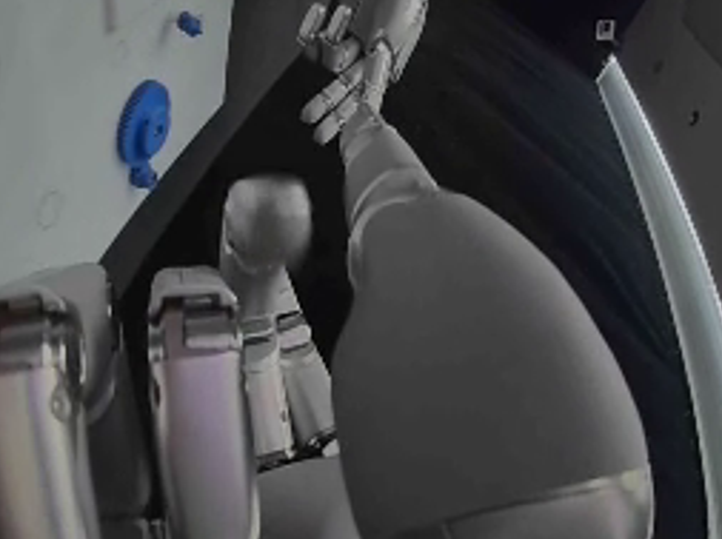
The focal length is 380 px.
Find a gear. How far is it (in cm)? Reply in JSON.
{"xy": [141, 132], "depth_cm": 29.1}
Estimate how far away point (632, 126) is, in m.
2.15
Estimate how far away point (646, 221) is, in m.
1.74
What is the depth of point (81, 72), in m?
0.20
